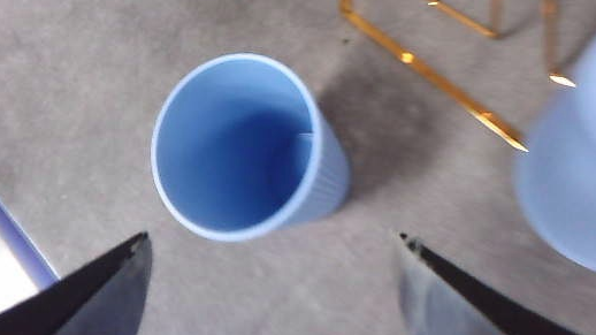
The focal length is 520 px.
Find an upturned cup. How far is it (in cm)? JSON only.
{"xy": [594, 170], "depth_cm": 16.2}
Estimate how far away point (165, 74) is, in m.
0.373
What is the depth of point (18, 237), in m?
0.398
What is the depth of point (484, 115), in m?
0.294
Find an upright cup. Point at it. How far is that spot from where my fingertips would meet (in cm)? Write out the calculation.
Where the fingertips would meet: pixel (280, 245), depth ≈ 13.4 cm
Upright cup: pixel (243, 149), depth ≈ 29.7 cm
Ahead = object depth - fingertip depth = 29.7 - 13.4 = 16.3 cm
Right of the fingertips ≈ -2.1 cm
Down from the fingertips ≈ -2.4 cm
Total distance = √(ahead² + right² + down²) = √(16.3² + (-2.1)² + (-2.4)²) = 16.6 cm
